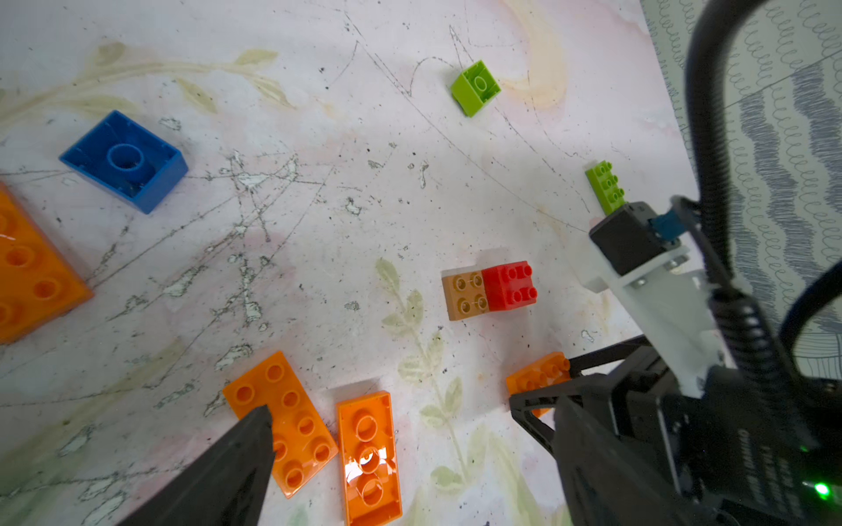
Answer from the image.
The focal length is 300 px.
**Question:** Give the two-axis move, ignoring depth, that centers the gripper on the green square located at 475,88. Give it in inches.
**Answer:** right: 2.1, up: 3.7

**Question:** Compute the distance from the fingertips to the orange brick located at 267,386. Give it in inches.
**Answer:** 4.0

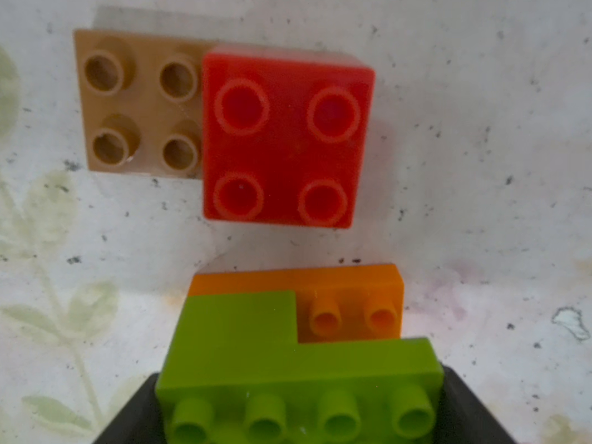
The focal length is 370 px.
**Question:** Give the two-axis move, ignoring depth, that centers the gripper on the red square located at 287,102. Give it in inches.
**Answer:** left: 0.1, up: 2.7

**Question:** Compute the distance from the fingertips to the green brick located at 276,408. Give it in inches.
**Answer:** 0.6

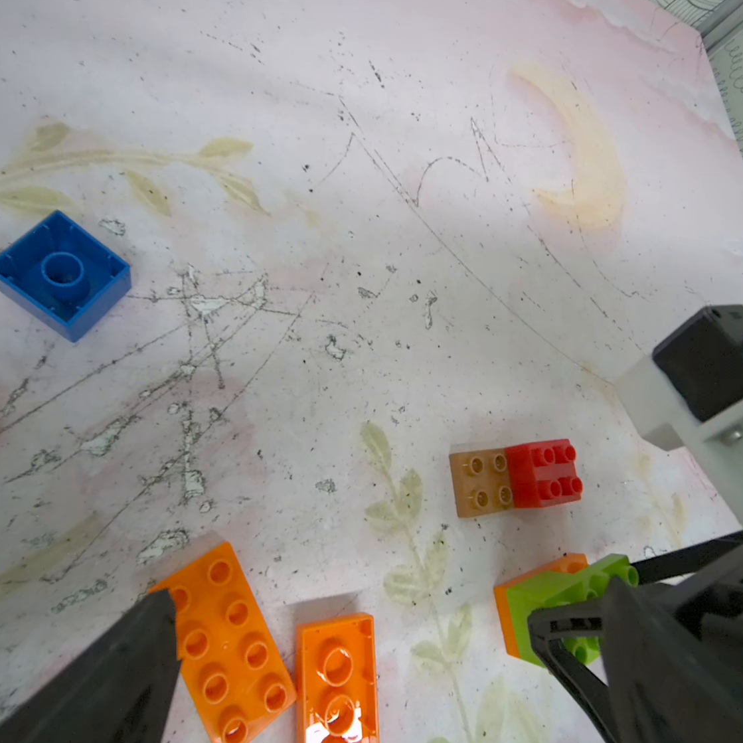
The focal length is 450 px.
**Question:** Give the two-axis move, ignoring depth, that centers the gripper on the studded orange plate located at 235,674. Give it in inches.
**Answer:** left: 2.3, down: 3.3

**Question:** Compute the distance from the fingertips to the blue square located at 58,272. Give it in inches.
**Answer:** 6.7

